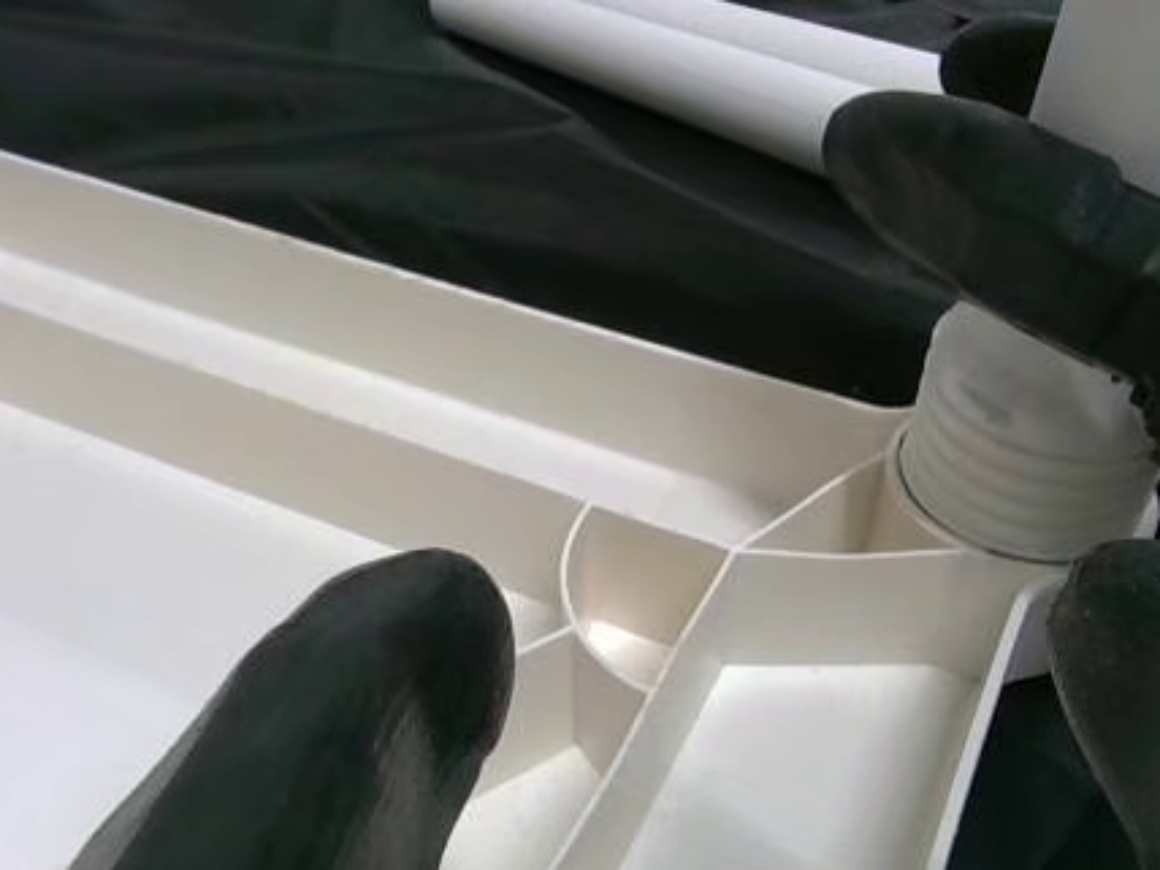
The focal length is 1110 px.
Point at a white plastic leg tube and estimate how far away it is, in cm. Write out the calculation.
Position in the image: (765, 104)
Opposite edges: (627, 99), (652, 24)
Size in the image = √((652 - 627)² + (99 - 24)²) = 79 px
Real size ≈ 2.6 cm
Distance = focal length × real size / size in the image = 1110 × 2.6 / 79 = 36.5 cm
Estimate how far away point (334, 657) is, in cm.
7.4
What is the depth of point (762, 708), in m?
0.220
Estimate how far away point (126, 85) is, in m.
0.400
